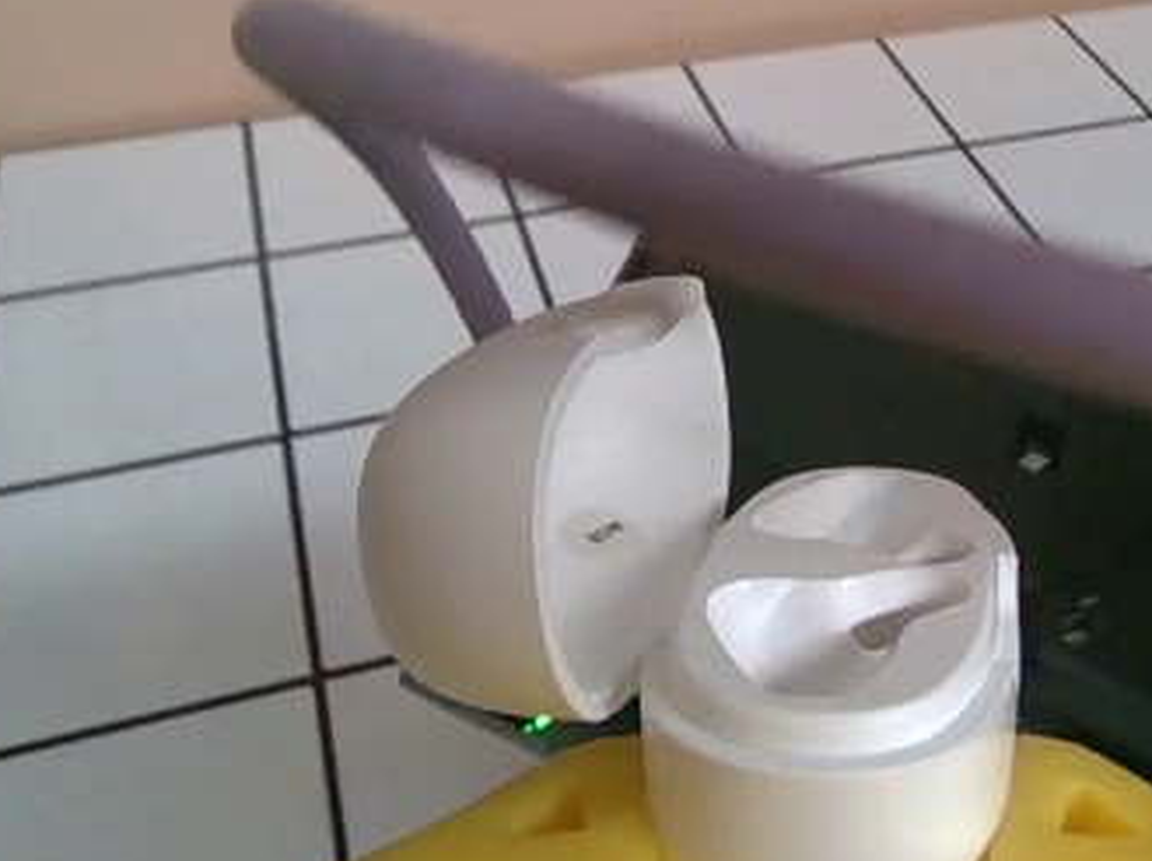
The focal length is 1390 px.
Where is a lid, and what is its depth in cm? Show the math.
Position in the image: (547, 484)
Opposite edges: (542, 316), (542, 712)
Size in the image = 712 - 316 = 396 px
Real size ~ 2.4 cm
Distance from the camera = focal length * real size / size in the image = 1390 * 2.4 / 396 = 8.4 cm
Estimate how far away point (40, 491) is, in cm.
44.0
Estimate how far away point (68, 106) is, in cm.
57.6
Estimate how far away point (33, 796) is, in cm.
36.2
